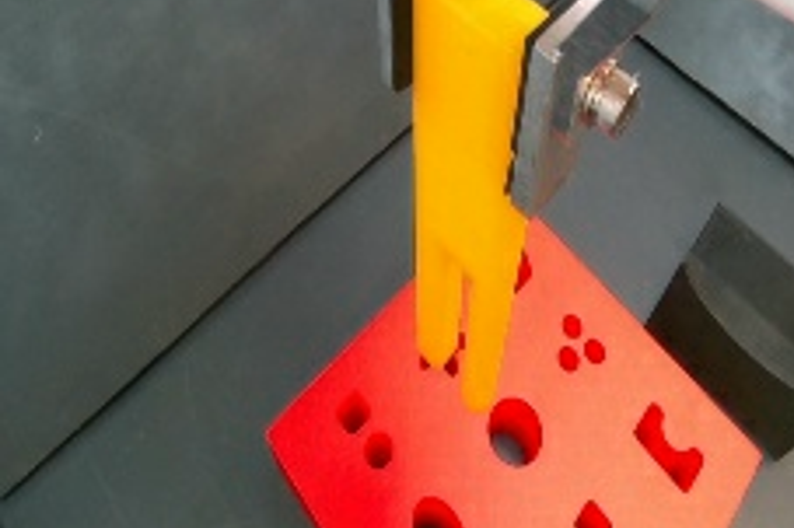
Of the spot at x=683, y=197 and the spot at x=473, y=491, the spot at x=683, y=197 is lower.
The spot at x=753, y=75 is 3.8 cm above the tabletop.
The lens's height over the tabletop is 38.8 cm.
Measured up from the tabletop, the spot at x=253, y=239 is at 1.8 cm.
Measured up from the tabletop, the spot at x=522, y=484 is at 4.9 cm.
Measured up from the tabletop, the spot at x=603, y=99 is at 30.9 cm.
